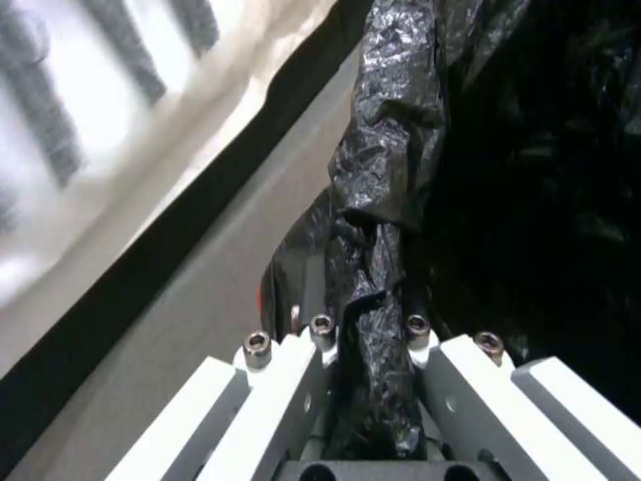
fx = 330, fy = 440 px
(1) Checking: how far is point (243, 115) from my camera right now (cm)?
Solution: 31.0 centimetres
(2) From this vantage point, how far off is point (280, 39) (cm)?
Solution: 37.8 centimetres
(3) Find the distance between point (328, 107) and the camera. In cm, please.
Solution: 53.3 centimetres
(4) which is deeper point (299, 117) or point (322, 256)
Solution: Point (299, 117)
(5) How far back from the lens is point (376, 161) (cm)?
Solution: 11.3 centimetres
